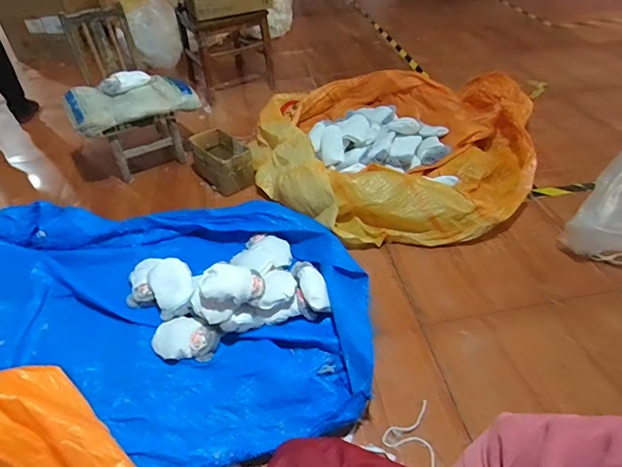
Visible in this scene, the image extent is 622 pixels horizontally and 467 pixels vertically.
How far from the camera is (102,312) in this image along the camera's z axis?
3.924ft

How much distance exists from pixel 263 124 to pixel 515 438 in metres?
1.486

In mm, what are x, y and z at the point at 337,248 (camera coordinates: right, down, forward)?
(82, 45, 1276)

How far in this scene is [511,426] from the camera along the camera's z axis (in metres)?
0.403

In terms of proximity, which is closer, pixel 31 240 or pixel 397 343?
pixel 397 343

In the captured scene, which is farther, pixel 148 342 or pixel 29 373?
pixel 148 342

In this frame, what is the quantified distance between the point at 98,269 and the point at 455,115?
1.456m

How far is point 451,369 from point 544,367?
0.235m

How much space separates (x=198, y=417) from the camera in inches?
38.88

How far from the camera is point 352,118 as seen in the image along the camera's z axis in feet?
5.512

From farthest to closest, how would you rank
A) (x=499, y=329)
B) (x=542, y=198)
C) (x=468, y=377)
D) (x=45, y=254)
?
(x=542, y=198)
(x=45, y=254)
(x=499, y=329)
(x=468, y=377)

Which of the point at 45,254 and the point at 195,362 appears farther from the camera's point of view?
the point at 45,254

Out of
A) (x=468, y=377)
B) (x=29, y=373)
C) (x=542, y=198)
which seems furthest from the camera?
(x=542, y=198)

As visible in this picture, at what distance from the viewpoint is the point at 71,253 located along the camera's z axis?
131.2 cm

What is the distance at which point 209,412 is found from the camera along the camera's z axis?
3.259ft

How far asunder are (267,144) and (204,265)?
0.556 m

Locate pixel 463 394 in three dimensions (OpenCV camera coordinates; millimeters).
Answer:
(369, 390, 1007)

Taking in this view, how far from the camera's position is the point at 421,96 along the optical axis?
1882 millimetres

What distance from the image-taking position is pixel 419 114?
6.277 ft

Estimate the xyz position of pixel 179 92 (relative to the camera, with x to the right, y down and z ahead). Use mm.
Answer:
(-496, -530, 1568)

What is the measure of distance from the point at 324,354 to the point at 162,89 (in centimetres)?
116.7

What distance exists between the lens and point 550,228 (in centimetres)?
140.5

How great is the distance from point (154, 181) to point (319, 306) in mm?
892
